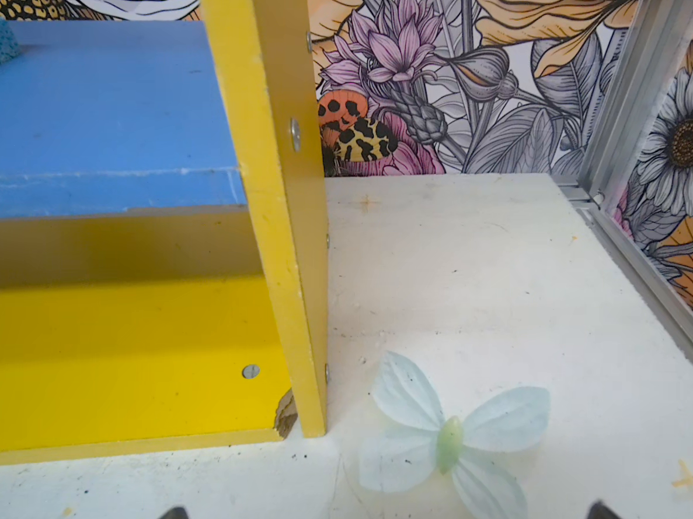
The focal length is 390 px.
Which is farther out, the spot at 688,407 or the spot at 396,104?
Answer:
The spot at 396,104.
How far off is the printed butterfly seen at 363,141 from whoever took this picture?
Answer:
0.439 m.
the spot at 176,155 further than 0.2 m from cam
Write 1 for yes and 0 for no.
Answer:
0
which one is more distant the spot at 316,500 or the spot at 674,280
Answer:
The spot at 674,280.
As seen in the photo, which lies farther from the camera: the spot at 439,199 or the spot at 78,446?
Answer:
The spot at 439,199.
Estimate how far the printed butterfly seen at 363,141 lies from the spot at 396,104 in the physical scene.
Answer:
0.050 m.
